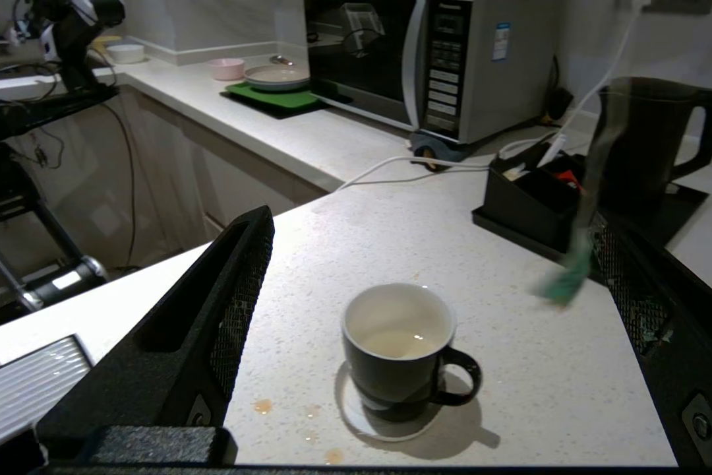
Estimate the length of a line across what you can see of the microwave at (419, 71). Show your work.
Physical size ≈ 52.4 cm
Opposite edges: (310, 71), (550, 71)
Size in pixels = 550 − 310 = 240 px
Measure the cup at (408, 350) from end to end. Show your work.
Physical size ≈ 10.9 cm
Opposite edges: (390, 284), (425, 408)
Size in pixels = √((425 − 390)² + (408 − 284)²) = 129 px
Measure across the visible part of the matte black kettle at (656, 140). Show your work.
Physical size ≈ 17.6 cm
Opposite edges: (646, 205), (666, 80)
Size in pixels = √((666 − 646)² + (205 − 80)²) = 127 px
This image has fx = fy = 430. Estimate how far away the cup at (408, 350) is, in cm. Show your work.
Distance = focal length × physical size / size in pixels = 430 × 10.9 / 129 = 36.3 cm
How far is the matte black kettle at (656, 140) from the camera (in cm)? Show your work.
Distance = focal length × physical size / size in pixels = 430 × 17.6 / 127 = 59.6 cm
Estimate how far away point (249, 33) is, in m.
1.430
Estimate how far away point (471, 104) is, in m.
0.754
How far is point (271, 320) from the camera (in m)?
0.465
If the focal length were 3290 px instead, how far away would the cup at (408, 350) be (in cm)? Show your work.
Distance = focal length × physical size / size in pixels = 3290 × 10.9 / 129 = 278.0 cm
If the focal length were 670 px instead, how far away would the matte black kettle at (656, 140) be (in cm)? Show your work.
Distance = focal length × physical size / size in pixels = 670 × 17.6 / 127 = 92.9 cm
